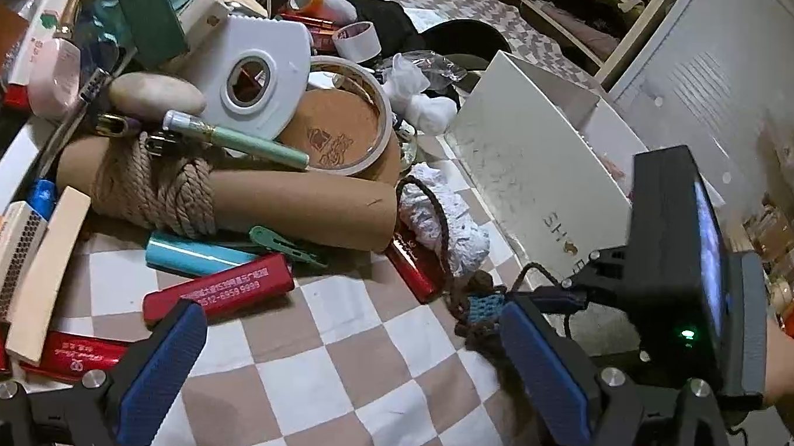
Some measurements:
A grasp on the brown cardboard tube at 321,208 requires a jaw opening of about 3.5 centimetres.
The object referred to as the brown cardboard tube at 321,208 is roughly 9.7 centimetres long.
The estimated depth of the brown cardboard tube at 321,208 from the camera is 18.4 centimetres.
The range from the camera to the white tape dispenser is 19.5 centimetres.
